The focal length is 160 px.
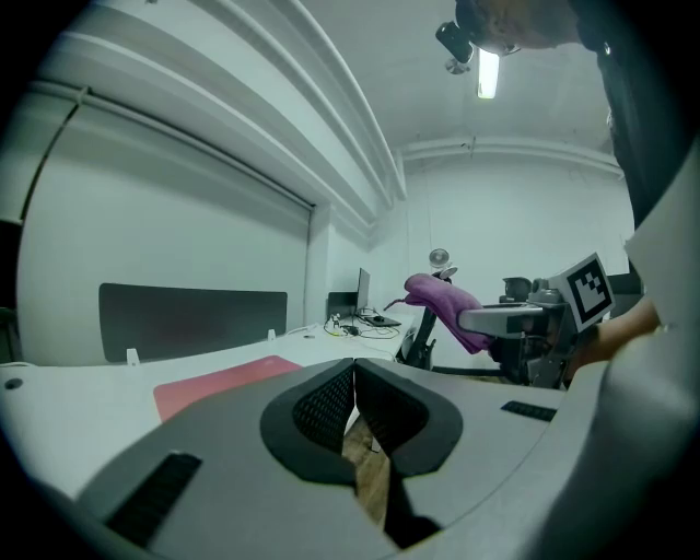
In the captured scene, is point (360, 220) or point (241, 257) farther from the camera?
point (360, 220)

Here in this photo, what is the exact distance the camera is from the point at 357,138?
1.653 m

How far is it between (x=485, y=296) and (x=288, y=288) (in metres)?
2.138

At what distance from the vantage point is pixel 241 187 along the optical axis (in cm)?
81.7

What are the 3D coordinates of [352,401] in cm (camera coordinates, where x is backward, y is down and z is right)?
(-9.6, 8.3, 0.1)

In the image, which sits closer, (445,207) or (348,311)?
(348,311)

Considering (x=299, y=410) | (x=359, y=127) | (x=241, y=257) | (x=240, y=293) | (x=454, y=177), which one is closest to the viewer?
(x=299, y=410)

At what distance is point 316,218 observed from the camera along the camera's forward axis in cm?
139.7

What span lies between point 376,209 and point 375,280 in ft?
3.239

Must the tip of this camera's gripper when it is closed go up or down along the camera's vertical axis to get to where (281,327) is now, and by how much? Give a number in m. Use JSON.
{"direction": "down", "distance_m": 0.208}

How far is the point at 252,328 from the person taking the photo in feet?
2.194

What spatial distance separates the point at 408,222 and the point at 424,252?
1.545 ft

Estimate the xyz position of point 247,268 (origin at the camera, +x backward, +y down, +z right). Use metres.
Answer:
(-0.908, -0.063, -0.632)

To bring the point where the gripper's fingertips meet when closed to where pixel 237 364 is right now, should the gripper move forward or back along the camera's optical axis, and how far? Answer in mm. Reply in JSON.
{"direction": "forward", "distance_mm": 353}

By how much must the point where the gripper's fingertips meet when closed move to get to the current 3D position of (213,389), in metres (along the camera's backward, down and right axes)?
(-0.190, 0.230, -0.359)

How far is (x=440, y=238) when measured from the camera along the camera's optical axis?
1.943 meters

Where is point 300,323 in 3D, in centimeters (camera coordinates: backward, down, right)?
(-132.5, 37.2, -43.1)

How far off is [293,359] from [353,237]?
1.473 meters

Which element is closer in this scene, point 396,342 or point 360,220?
point 396,342

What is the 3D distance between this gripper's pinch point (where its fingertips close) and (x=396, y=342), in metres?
0.851

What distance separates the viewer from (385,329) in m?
1.141

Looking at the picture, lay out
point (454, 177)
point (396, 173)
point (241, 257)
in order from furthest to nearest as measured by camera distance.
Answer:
point (454, 177)
point (396, 173)
point (241, 257)

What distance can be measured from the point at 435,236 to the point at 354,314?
1.433 m

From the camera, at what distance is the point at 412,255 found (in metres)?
2.075

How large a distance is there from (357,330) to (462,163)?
2636 millimetres

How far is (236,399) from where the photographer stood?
0.179 feet

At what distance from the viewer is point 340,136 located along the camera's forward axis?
2.851 feet
